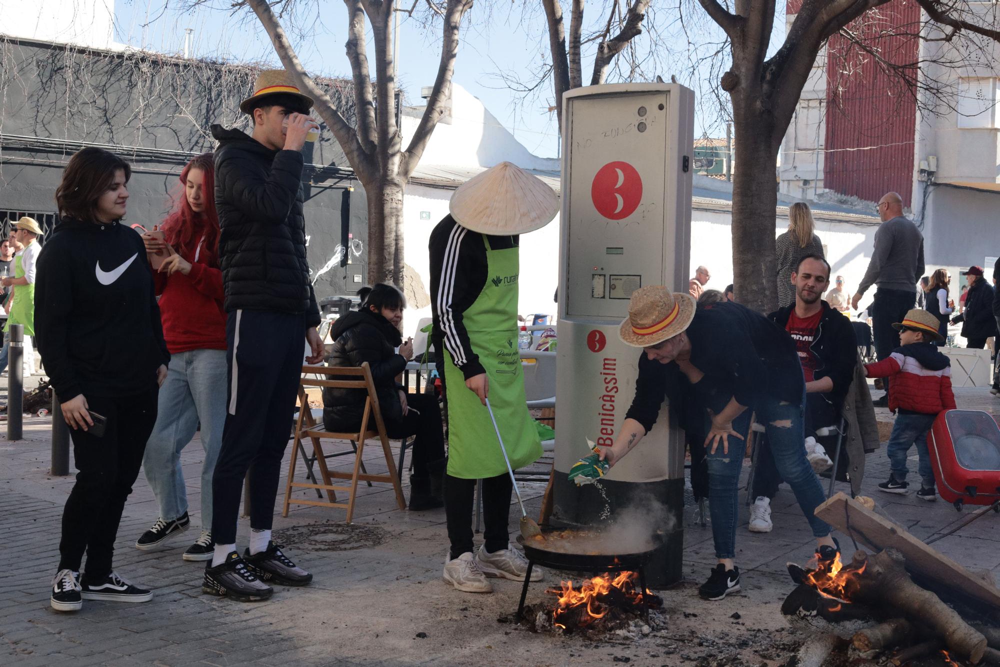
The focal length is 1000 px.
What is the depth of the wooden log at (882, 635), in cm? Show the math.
Edges: (852, 645), (912, 625)
Physical size ≈ 23.5 cm
Apparent size = √((912 - 852)² + (645 - 625)²) = 63 px
Distance = focal length · physical size / apparent size = 1000 · 23.5 / 63 = 373.0 cm
